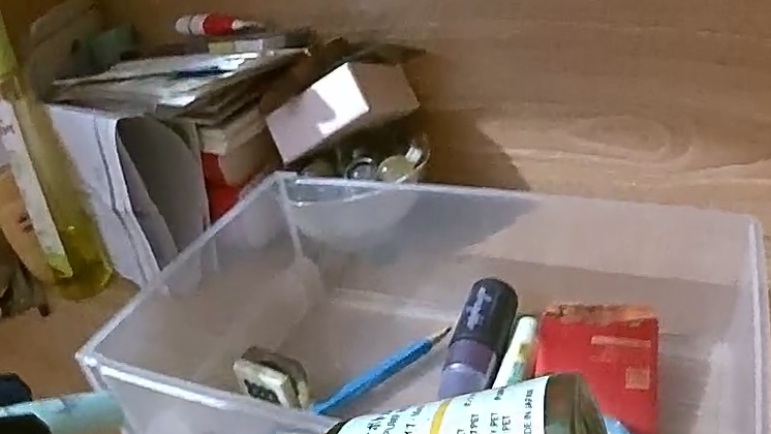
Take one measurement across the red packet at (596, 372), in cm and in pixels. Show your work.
Actual size ≈ 5.4 cm
Edges: (534, 370), (657, 375)
Apparent size = √((657 - 534)² + (375 - 370)²) = 123 px
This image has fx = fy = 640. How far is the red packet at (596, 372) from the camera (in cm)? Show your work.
Distance = focal length × actual size / apparent size = 640 × 5.4 / 123 = 28.1 cm
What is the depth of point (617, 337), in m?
0.279
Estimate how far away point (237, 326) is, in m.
0.323
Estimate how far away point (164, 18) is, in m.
0.461
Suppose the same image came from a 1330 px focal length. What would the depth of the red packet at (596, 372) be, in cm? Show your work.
Distance = focal length × actual size / apparent size = 1330 × 5.4 / 123 = 58.4 cm
